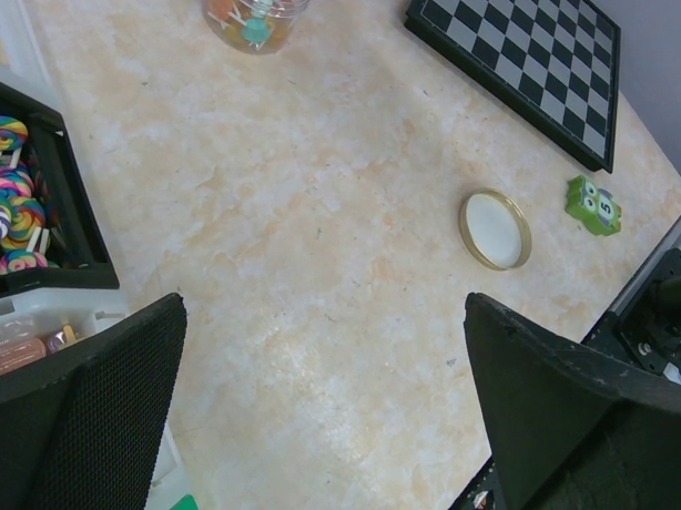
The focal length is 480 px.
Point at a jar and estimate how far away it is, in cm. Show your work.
Pixel: (253, 8)
Edges: (205, 16), (298, 16)
Span in pixels = 298 - 205 = 93 px
Physical span: about 8.0 cm
Depth = focal length * physical span / span in pixels = 480 * 8.0 / 93 = 41.3 cm
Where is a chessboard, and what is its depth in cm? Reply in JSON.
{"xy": [521, 32], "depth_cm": 59.9}
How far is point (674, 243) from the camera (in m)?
0.63
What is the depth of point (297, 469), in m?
0.32
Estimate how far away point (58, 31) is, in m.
0.35
